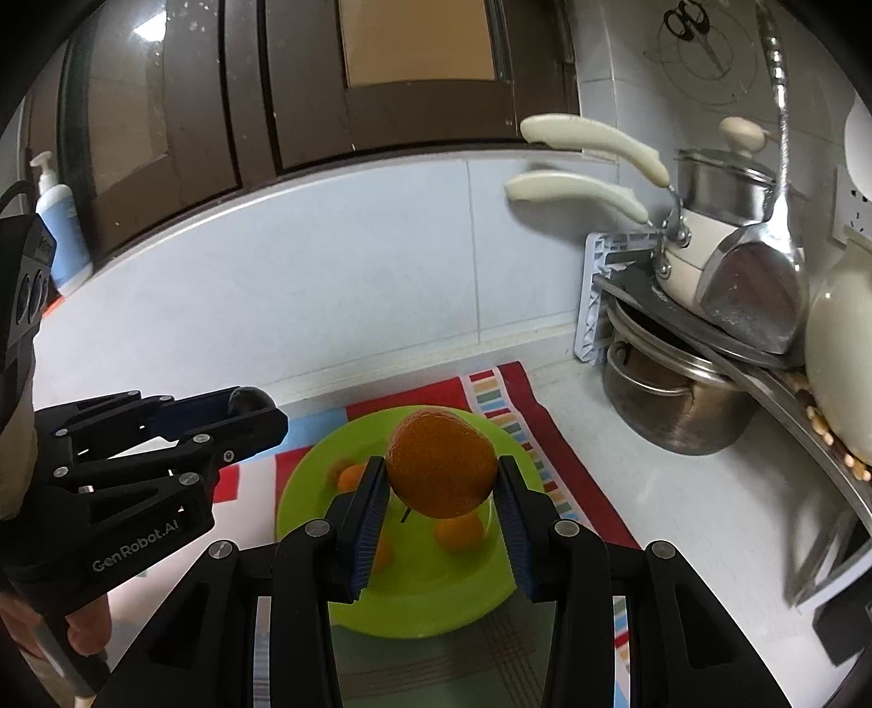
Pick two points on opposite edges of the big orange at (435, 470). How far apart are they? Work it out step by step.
True span ≈ 3.5 cm
Endpoints: (410, 507), (469, 423)
Apparent span = √((469 − 410)² + (507 − 423)²) = 103 px
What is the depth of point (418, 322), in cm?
34.3
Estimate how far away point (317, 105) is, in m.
0.239
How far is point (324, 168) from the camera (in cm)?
27.9
